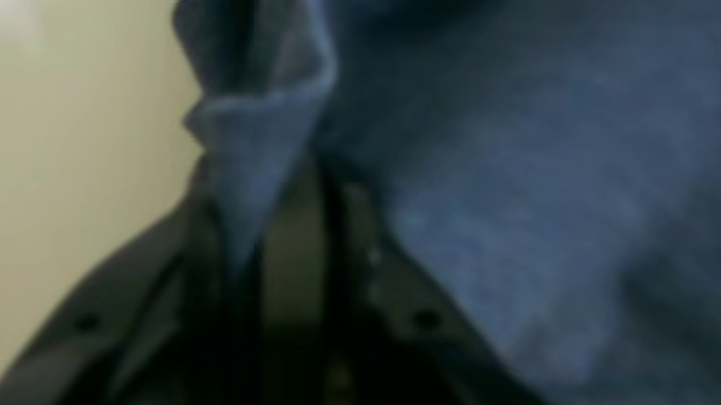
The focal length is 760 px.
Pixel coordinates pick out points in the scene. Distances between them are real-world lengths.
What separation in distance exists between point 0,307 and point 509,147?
12.2 cm

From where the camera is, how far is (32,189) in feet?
0.556

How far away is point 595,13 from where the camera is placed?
0.468 ft

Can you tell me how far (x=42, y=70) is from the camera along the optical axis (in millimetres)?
167

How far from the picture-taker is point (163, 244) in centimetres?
9.7

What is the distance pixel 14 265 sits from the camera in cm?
17.2

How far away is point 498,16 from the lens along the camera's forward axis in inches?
5.86

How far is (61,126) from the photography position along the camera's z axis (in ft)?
0.551

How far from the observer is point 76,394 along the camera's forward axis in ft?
0.229

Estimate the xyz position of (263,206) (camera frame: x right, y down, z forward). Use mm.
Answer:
(-13, 1, 99)

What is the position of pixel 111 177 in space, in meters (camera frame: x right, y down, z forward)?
(-0.057, -0.006, 0.169)
